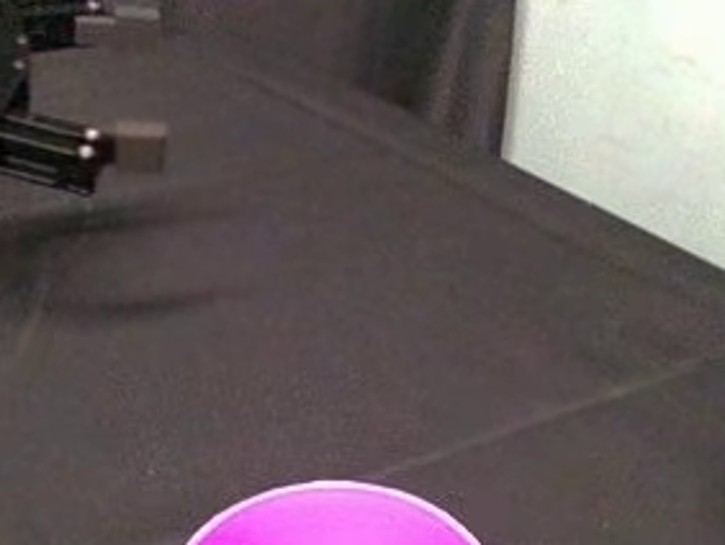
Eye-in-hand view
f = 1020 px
depth at the point at [386, 86] (inches)	38.4
the point at [201, 155] farther than the point at [456, 412] by (inches)	9.1
farther one between the point at [250, 204] and the point at [338, 512]	point at [250, 204]
depth to the point at [582, 6] (inches)	36.8
